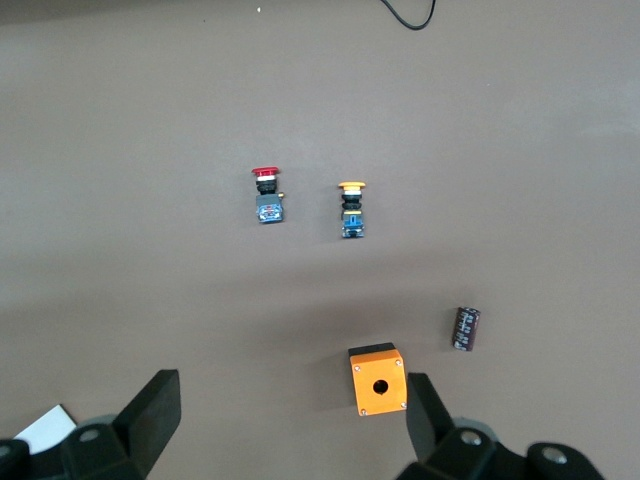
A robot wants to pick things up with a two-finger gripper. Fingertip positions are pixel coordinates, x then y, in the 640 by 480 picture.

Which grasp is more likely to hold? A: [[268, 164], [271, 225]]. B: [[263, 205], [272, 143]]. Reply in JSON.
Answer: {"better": "A", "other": "finger_hits_object"}

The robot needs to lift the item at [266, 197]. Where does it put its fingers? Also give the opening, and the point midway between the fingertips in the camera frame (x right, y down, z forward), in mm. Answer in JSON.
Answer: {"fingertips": [[251, 197], [287, 193]], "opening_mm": 54, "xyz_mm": [-78, -68, 569]}

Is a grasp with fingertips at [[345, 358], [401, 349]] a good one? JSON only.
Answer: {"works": true}

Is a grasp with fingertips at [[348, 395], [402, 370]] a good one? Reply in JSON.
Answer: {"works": true}

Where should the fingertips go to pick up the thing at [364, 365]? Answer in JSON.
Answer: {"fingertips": [[346, 382], [402, 373]]}

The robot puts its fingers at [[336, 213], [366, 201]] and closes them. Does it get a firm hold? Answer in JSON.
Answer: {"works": true}

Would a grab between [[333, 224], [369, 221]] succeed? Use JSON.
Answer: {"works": true}

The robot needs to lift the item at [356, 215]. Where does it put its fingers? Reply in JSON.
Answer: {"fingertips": [[335, 209], [366, 209]]}

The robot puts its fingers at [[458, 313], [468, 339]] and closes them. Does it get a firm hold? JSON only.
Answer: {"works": false, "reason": "too_narrow"}

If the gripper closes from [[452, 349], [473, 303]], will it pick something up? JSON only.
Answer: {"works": true}

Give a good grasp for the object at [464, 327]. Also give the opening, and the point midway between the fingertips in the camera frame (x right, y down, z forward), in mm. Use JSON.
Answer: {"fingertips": [[458, 351], [469, 301]], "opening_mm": 81, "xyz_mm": [218, 132, 596]}

